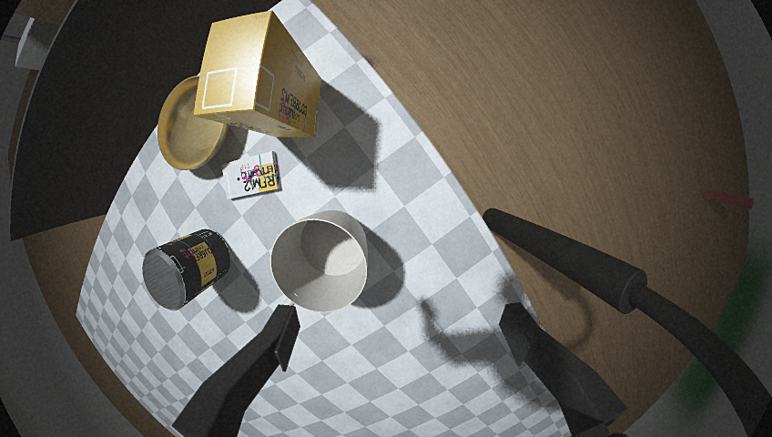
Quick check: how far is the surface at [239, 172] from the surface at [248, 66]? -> Approx. 187 millimeters
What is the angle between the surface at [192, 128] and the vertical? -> Approx. 90 degrees
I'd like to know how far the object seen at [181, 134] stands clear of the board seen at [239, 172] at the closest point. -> Approx. 15 millimeters
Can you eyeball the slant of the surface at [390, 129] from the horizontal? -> Approx. 0 degrees
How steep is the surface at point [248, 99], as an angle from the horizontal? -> Approx. 0 degrees
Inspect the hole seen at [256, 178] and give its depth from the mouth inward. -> Approx. 5 millimeters
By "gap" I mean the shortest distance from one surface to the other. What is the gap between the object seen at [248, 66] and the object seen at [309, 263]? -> Approx. 82 millimeters
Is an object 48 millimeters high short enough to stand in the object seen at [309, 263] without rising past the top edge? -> Yes
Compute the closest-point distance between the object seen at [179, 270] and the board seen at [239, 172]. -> Approx. 53 millimeters
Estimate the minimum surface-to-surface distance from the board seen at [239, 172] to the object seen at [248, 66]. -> Approx. 18 millimeters
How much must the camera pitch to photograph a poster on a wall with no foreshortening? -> Approx. 80 degrees
